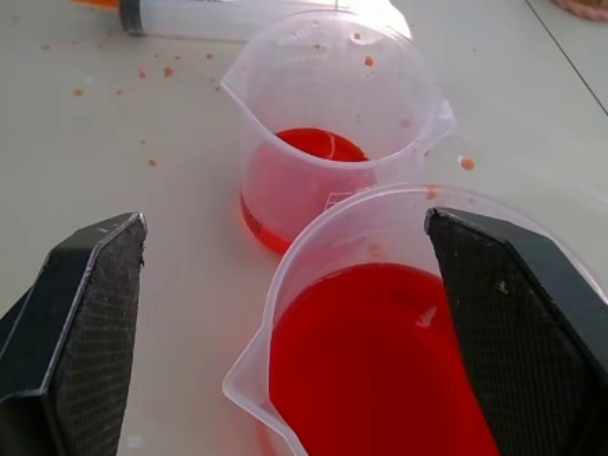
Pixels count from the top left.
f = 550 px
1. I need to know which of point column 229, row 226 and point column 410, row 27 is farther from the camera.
point column 410, row 27
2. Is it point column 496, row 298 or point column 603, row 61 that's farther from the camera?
point column 603, row 61
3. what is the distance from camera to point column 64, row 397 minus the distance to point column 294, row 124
approximately -7.8 inches
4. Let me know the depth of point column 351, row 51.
approximately 9.1 inches
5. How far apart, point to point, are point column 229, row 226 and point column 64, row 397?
approximately 8.1 inches
